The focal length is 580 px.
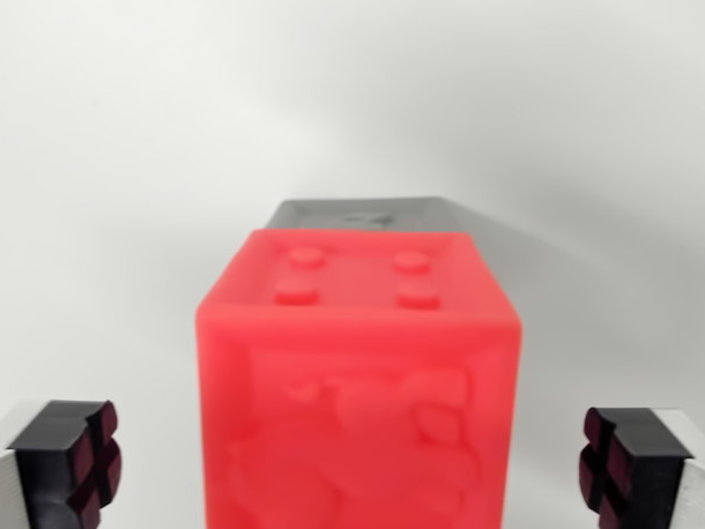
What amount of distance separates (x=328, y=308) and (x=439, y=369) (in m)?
0.022

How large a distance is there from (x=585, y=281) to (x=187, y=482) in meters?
0.169

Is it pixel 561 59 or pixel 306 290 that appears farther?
pixel 561 59

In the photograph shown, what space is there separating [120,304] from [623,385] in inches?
7.31

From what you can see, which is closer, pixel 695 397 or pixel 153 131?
pixel 153 131

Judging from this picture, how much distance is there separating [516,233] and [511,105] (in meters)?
0.043

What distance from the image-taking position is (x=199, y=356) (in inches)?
3.91

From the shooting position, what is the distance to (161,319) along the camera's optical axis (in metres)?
0.214

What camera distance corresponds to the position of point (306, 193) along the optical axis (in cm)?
20.0

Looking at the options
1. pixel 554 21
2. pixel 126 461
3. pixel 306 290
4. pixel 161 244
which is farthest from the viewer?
pixel 126 461

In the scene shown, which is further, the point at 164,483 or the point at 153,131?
the point at 164,483

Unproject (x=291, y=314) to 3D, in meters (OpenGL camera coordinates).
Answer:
(-0.010, -0.009, -0.101)

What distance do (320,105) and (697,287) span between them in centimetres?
14.5

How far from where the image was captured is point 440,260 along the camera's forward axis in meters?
0.131

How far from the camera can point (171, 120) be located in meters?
0.195

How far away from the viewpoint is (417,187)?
0.651 feet

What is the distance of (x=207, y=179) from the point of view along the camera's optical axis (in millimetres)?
200

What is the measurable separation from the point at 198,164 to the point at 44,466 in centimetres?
12.6

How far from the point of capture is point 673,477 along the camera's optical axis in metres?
0.090

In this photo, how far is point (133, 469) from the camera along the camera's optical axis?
0.757 feet

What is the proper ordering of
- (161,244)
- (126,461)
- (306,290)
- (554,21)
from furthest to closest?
(126,461)
(161,244)
(554,21)
(306,290)

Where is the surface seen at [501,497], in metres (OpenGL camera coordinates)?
(0.027, -0.043, -0.107)

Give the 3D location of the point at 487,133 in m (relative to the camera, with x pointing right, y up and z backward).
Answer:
(0.044, 0.043, -0.193)
